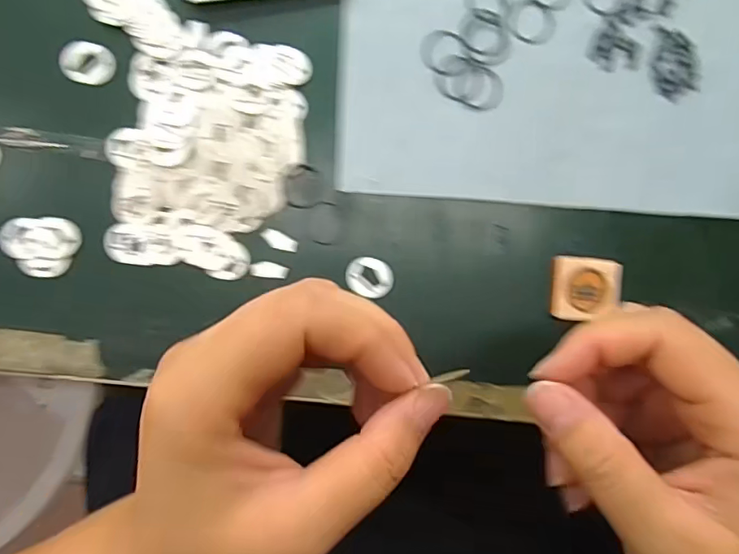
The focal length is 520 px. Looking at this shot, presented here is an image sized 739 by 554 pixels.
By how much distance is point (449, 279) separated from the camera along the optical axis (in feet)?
0.818

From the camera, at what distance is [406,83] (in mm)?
246

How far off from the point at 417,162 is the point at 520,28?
0.082m

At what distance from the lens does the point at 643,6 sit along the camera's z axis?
10.08 inches

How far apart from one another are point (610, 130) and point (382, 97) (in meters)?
0.111

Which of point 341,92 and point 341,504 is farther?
point 341,92

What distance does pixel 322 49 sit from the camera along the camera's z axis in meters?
0.244

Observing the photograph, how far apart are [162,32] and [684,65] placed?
25.0cm

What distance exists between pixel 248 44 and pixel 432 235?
12.3 centimetres

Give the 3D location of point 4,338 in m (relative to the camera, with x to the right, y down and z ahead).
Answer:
(-0.159, 0.027, 0.227)

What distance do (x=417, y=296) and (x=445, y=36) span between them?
0.125 m

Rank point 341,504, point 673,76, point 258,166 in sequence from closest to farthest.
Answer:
1. point 341,504
2. point 258,166
3. point 673,76

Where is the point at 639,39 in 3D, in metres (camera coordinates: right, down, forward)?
(0.133, -0.117, 0.256)

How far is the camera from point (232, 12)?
0.784 ft

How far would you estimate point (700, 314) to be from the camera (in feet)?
0.855

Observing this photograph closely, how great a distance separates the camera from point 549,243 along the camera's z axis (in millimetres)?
251

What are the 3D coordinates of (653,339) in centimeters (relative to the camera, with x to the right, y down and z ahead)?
(9.0, 2.0, 16.4)

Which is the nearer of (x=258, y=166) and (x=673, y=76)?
(x=258, y=166)

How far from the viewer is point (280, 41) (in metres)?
0.242

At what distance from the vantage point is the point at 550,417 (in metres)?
0.171

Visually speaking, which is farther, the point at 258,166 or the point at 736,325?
the point at 736,325

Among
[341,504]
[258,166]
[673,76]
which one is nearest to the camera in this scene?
[341,504]

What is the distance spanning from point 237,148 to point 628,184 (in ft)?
0.605
